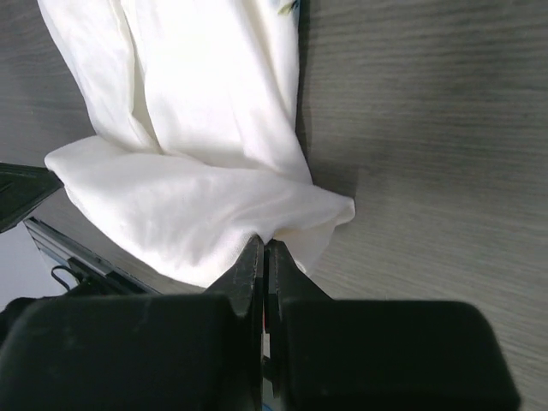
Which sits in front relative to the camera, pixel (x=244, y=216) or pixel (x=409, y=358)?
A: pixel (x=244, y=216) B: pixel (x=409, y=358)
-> B: pixel (x=409, y=358)
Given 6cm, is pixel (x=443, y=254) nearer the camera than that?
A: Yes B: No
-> B: No
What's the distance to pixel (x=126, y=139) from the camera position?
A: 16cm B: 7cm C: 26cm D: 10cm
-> C: 26cm
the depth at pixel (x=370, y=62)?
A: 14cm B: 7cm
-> A: 14cm
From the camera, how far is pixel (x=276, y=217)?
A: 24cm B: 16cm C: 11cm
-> B: 16cm
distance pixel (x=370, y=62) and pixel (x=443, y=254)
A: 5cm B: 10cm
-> B: 10cm
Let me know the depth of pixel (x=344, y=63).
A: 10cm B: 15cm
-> B: 15cm
